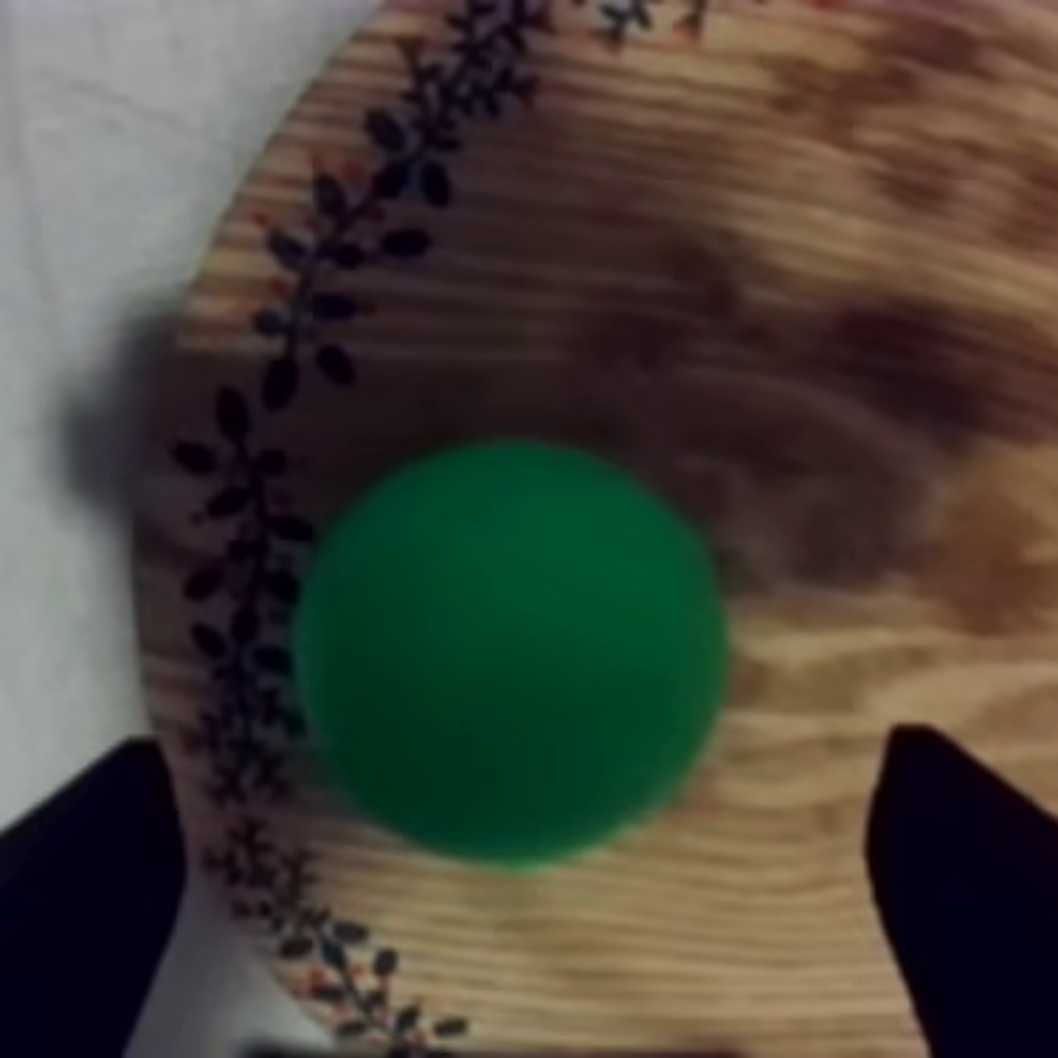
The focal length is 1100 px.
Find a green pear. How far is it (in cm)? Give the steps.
Position in the image: (507, 651)
Edges: (294, 654), (727, 654)
Span in the image = 727 - 294 = 433 px
True span ≈ 6.1 cm
Depth = focal length × true span / span in the image = 1100 × 6.1 / 433 = 15.5 cm
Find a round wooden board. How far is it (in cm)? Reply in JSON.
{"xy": [1003, 370], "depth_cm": 18.6}
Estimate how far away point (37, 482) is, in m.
0.18
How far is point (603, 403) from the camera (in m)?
0.18
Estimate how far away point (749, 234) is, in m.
0.18
